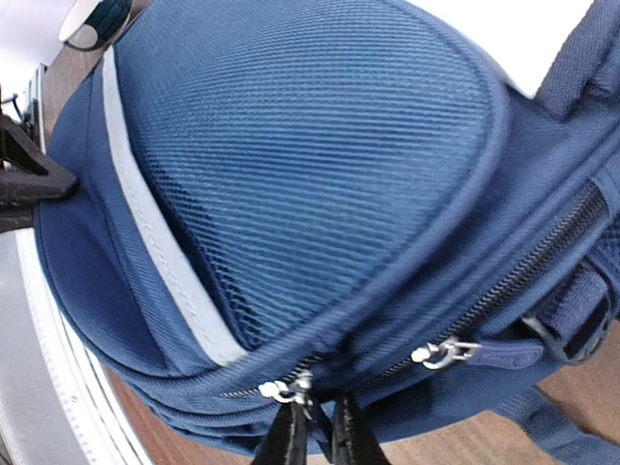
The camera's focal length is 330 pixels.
**distance gripper fingertips→the large navy-blue backpack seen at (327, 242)? (Unit: mm) Leave out the unit.**
54

